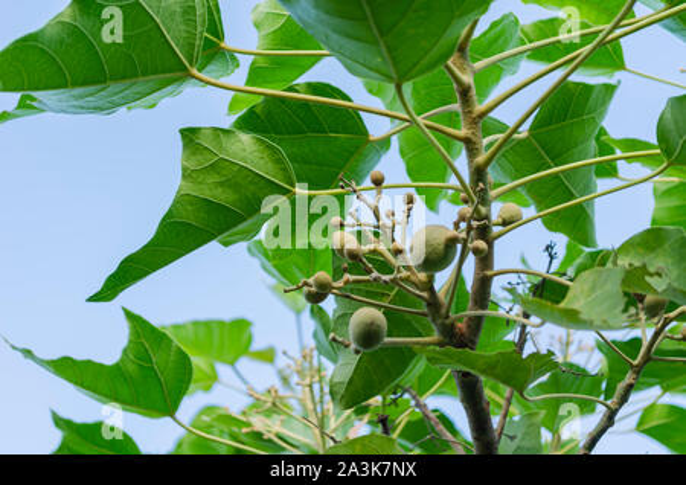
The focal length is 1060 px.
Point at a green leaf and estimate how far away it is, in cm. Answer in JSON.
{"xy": [209, 200], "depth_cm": 84.1}
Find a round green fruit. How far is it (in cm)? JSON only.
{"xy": [433, 249], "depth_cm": 75.3}
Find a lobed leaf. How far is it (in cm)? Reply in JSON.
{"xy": [133, 372], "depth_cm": 96.2}
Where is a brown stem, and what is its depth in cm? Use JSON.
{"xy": [482, 266], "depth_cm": 80.7}
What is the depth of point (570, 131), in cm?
97.7
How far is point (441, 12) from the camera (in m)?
0.69
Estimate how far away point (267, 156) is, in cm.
84.1
